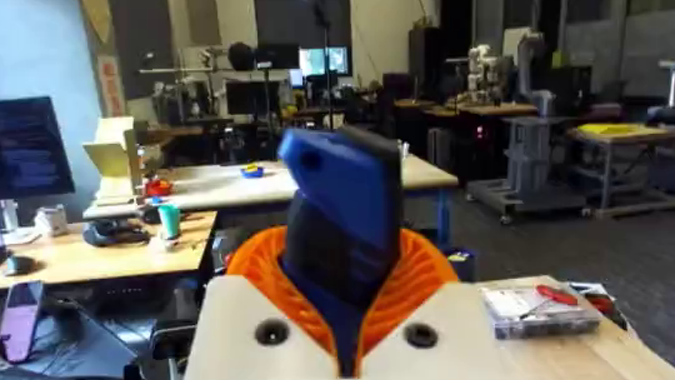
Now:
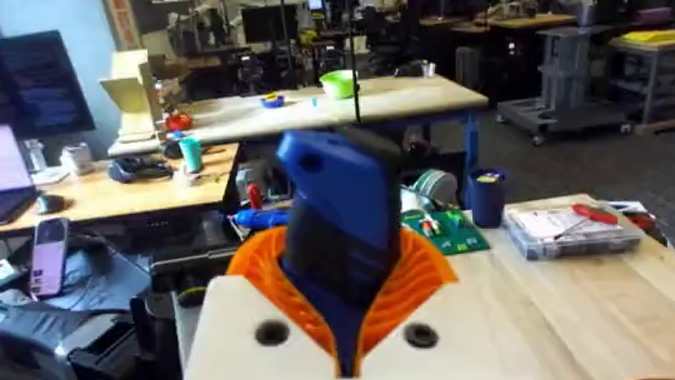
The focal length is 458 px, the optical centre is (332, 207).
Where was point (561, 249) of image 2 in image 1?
[527, 328]
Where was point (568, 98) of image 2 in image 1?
[532, 181]
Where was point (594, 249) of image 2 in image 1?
[556, 329]
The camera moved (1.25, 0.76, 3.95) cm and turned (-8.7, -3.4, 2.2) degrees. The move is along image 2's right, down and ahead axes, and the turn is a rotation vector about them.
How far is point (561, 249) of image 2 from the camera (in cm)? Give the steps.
Match in image 1: (527, 328)
Lens distortion: small
Corrected for the turn = (527, 328) rotated by (8.7, 3.4, -2.2) degrees = (557, 250)
Parallax in x = 557 − 561 = -4 px, too small to triangulate
Depth by eye ≈ 75.7 cm
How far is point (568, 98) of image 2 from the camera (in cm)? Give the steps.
Match in image 1: (532, 181)
Lens distortion: small
Corrected for the turn = (532, 181) rotated by (8.7, 3.4, -2.2) degrees = (568, 100)
Parallax in y = 100 − 98 = 2 px, too small to triangulate
Depth by eye ≈ 355.2 cm
